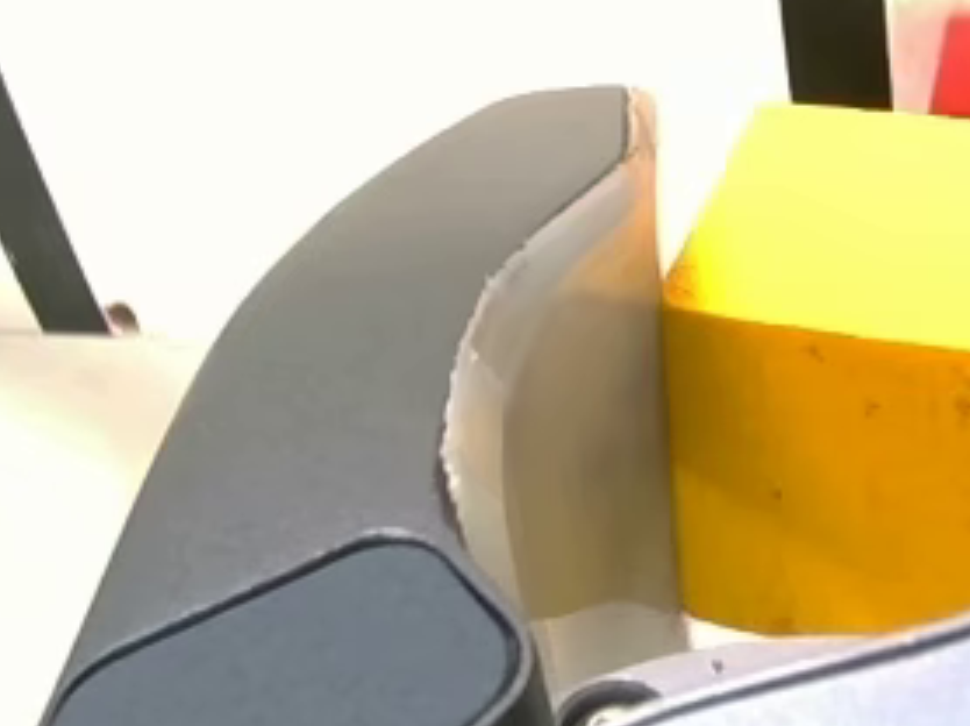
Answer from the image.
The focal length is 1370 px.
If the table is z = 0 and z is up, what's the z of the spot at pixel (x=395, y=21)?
0 mm
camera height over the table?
221 mm
